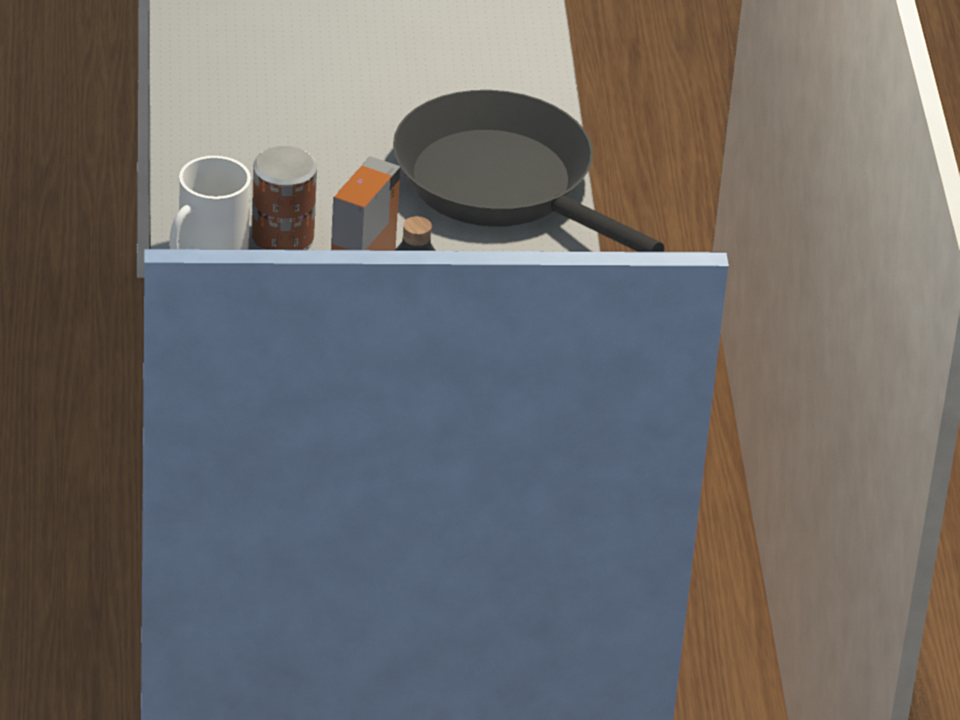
Q: How far would I have to move to get from the pan @ (502, 162) to the can @ (284, 199) in a straight line? I need it in feet. Round it.
A: 1 ft.
Q: Please compute the straight-line distance between the spot at (678, 453) and the mug @ (212, 206). I need it in feet. Round it.
A: 3 ft.
Q: Please tell me the depth of the can @ (284, 199) as seen from the camera. I need it in feet. Round it.
A: 16 ft.
Q: Is the spot at (596, 133) nearer to the camera than the mug @ (212, 206), or the other way round?
A: The mug @ (212, 206).
Q: Depth reading at the pan @ (502, 162)? I need it in feet. Round it.
A: 16 ft.
Q: Which is at less depth: the spot at (129, 206) or the spot at (538, 165)?
A: The spot at (538, 165).
Q: How much further from the camera does the spot at (595, 188) appear to be than the spot at (678, 453)? I need it in feet. Round it.
A: 7 ft.
